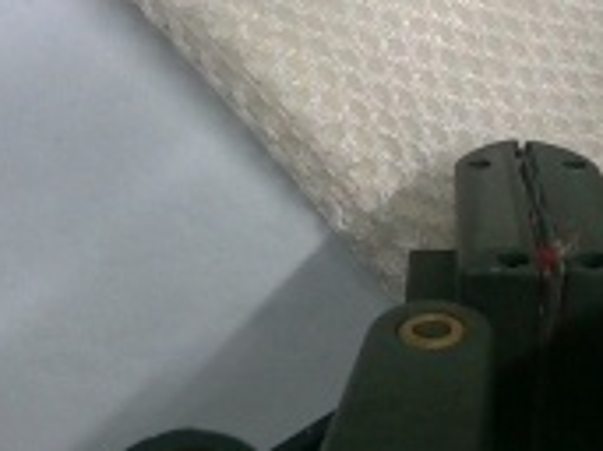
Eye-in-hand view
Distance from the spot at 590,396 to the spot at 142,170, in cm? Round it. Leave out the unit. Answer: 7
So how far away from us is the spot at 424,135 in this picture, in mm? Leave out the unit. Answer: 110
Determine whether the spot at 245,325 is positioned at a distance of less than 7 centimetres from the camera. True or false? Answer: false
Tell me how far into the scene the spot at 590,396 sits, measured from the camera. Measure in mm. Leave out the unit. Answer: 71
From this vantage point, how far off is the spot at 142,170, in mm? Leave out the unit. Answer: 108
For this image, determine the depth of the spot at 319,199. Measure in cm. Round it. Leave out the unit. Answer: 11
